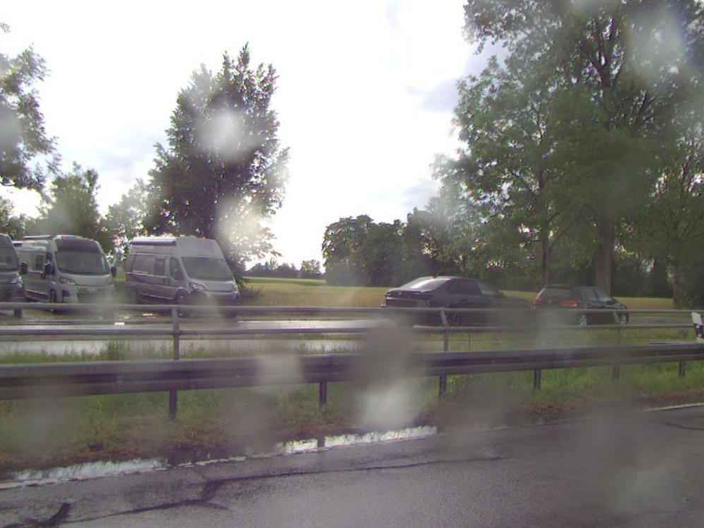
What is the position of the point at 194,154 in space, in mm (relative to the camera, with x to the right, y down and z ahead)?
(-8249, -5478, 35720)

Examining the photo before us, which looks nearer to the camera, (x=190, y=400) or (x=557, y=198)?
(x=190, y=400)

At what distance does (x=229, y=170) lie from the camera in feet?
116

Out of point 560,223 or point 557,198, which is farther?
point 560,223

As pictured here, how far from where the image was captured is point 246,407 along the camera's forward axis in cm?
812

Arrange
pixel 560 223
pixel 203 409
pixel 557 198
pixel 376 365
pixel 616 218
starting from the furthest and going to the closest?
pixel 616 218
pixel 560 223
pixel 557 198
pixel 376 365
pixel 203 409

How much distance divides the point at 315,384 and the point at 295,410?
803mm

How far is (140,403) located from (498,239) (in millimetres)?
30187

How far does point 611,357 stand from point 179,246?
50.5 feet

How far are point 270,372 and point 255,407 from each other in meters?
0.62

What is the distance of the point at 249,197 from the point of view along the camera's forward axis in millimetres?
35389

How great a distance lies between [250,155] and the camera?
37.4 m

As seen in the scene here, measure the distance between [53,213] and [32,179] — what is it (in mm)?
14073

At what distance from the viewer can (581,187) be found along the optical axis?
37.1m

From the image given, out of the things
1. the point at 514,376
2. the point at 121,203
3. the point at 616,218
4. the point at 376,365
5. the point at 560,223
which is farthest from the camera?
the point at 121,203

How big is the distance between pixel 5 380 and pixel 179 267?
55.6 ft

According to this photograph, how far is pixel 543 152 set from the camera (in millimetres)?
33542

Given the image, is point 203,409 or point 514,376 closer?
point 203,409

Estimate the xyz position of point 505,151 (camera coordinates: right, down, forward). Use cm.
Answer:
(730, -520, 3476)

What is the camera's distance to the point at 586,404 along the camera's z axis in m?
10.5

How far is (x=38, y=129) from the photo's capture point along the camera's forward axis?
17.7m

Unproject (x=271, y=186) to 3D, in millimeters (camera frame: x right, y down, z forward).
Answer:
(-4265, -3833, 36018)

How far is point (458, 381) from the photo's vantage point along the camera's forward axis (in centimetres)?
987
